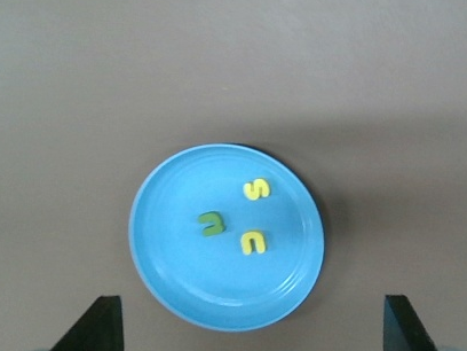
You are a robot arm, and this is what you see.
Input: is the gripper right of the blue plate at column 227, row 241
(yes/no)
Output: Yes
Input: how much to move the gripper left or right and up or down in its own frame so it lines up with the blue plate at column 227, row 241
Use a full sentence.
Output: The in-plane displacement from the gripper axis to the blue plate at column 227, row 241 amounts to 0.048 m left and 0.072 m down.
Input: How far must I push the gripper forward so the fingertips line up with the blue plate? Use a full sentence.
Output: The approach depth from the fingertips to the blue plate is about 0.290 m.
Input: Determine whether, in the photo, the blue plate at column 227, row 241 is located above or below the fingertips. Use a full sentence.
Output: In the photo, the blue plate at column 227, row 241 is above the fingertips.
